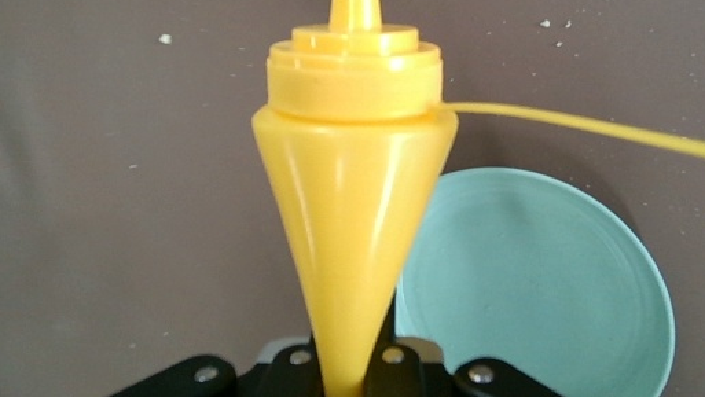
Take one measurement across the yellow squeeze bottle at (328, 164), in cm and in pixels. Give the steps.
Physical size ≈ 3.6 cm
Edge pixels: (259, 144), (429, 195)
Apparent size = sqrt((429 - 259)^2 + (195 - 144)^2) = 177 px
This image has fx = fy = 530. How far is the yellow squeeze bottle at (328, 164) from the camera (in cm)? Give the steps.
Depth = focal length * physical size / apparent size = 530 * 3.6 / 177 = 10.8 cm
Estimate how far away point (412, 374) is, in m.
0.111
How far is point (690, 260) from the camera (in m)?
0.315
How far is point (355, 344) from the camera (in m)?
0.112
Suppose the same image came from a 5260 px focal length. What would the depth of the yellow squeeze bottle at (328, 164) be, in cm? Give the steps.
Depth = focal length * physical size / apparent size = 5260 * 3.6 / 177 = 107.0 cm
